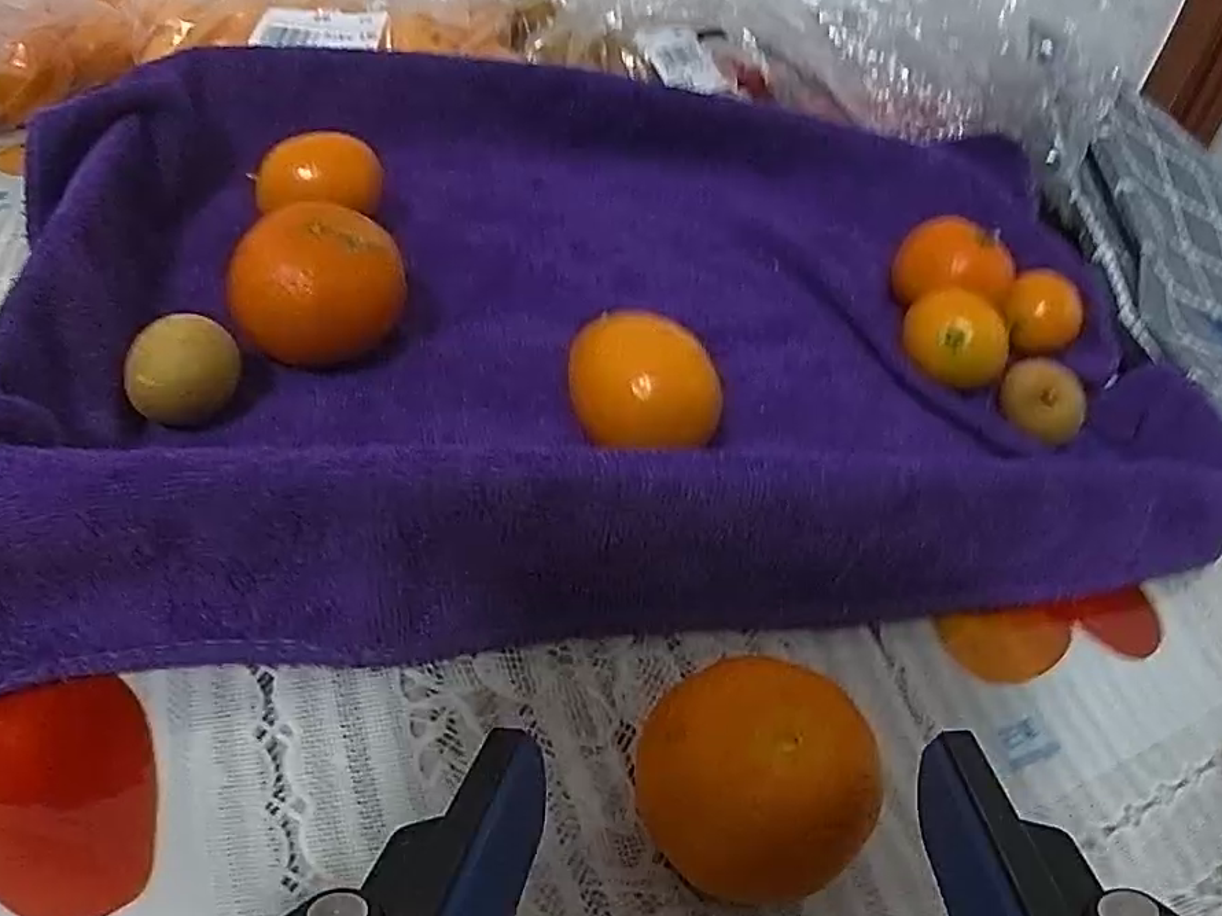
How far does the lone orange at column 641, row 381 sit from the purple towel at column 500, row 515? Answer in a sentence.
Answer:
The direct distance between the purple towel at column 500, row 515 and the lone orange at column 641, row 381 works out to 51 mm.
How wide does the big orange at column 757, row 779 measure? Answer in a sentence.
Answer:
The big orange at column 757, row 779 measures 40 mm across.
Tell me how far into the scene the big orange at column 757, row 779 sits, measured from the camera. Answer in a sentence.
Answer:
In camera coordinates, the big orange at column 757, row 779 has a depth of 120 mm.
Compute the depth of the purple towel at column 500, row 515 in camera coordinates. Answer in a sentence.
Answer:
Along the camera's viewing axis, the purple towel at column 500, row 515 is 133 mm out.
